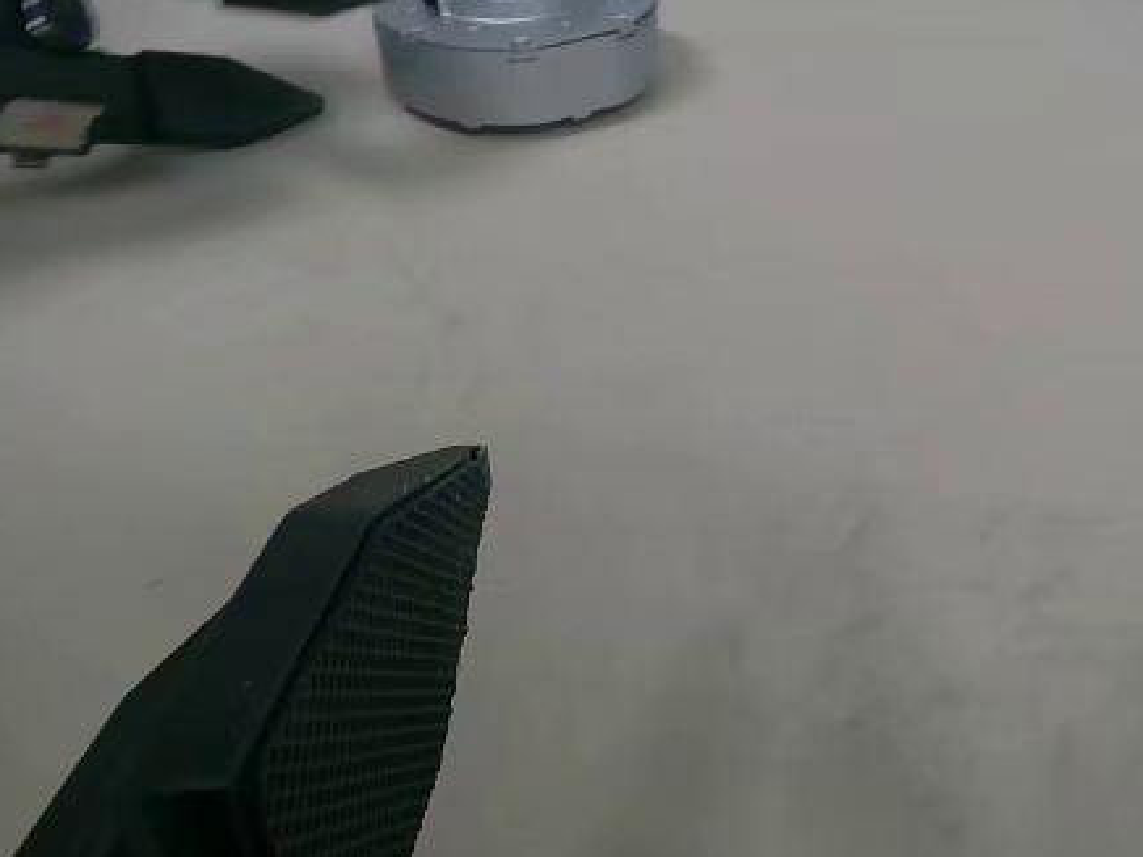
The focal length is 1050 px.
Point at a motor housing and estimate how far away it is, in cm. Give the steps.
Position in the image: (520, 77)
Edge pixels: (376, 35), (656, 35)
Size in the image = 656 − 376 = 280 px
Physical size ≈ 8.7 cm
Depth = focal length × physical size / size in the image = 1050 × 8.7 / 280 = 32.6 cm
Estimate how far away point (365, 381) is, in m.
0.23
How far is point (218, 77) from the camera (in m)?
0.31
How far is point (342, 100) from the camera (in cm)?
33.8
